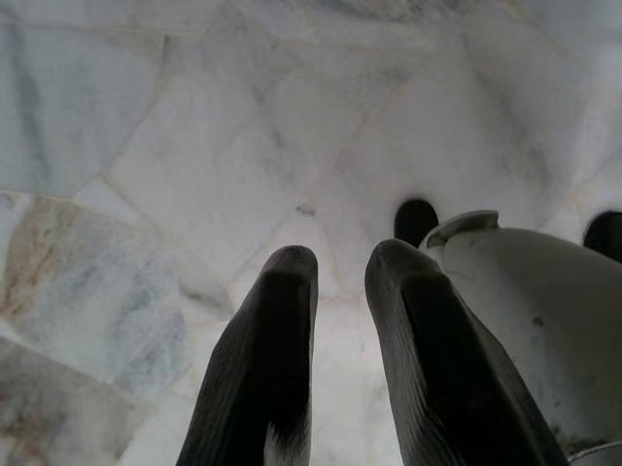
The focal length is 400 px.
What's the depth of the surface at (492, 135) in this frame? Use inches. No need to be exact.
I'd estimate 23 inches.
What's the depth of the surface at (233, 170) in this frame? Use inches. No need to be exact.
I'd estimate 25 inches.
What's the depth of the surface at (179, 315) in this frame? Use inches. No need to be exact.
I'd estimate 27 inches.
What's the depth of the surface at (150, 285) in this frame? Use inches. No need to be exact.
I'd estimate 27 inches.
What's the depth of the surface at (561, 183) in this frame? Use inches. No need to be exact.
I'd estimate 23 inches.
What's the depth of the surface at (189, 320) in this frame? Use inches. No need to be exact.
I'd estimate 27 inches.
